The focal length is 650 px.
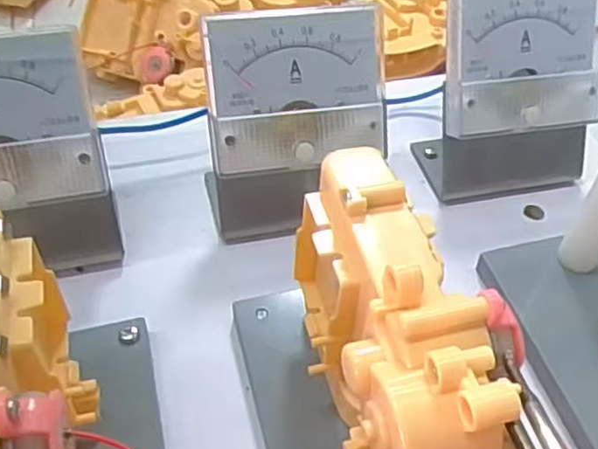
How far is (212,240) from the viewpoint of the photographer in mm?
255

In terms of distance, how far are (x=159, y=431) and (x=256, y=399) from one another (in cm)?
3.1

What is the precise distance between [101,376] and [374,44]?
0.482 ft

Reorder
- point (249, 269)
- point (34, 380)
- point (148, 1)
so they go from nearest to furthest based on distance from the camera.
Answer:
point (34, 380) < point (249, 269) < point (148, 1)

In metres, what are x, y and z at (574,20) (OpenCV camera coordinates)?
(0.108, -0.080, 0.254)

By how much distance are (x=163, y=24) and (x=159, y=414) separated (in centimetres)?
27.1

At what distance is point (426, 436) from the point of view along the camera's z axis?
129mm

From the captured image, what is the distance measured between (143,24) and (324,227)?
279 mm

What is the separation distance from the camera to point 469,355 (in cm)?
13.2

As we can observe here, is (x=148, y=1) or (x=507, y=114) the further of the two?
(x=148, y=1)

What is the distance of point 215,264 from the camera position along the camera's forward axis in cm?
24.8

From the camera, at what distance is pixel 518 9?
24.7 cm

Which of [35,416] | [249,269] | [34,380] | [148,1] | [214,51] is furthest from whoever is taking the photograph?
[148,1]

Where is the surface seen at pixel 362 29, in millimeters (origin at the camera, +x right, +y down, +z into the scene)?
(23, -70, 234)

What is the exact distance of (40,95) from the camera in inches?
8.44

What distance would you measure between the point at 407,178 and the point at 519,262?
0.205 feet

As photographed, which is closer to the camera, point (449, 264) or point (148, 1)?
point (449, 264)

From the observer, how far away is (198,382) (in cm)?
21.6

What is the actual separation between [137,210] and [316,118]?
82mm

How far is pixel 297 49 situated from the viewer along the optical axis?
232 mm

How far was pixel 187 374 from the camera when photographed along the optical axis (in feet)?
0.713

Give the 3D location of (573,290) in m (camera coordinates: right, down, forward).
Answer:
(0.100, 0.024, 0.235)

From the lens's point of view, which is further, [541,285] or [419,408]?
[541,285]
